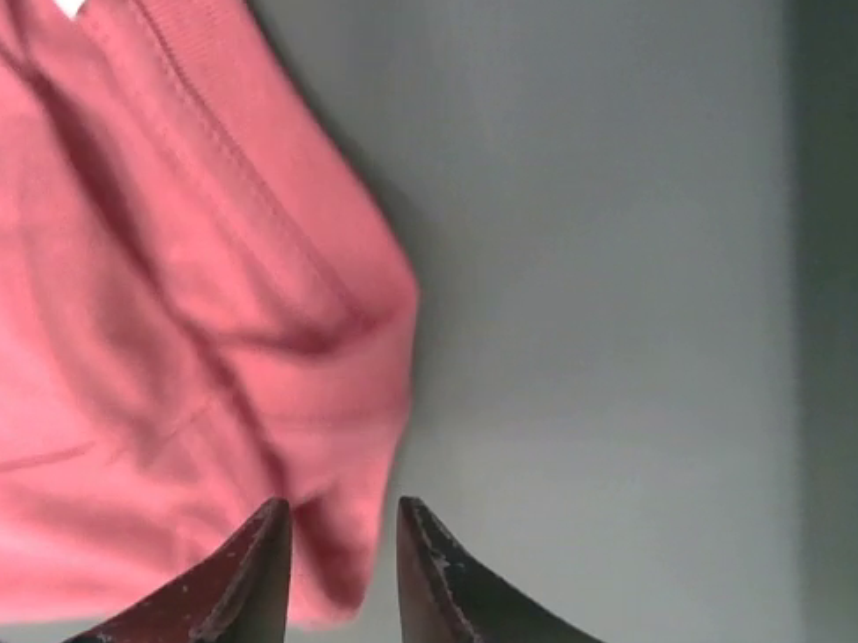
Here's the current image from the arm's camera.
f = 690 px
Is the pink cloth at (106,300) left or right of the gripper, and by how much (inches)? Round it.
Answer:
left 2
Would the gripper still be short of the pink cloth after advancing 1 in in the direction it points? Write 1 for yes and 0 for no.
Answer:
1
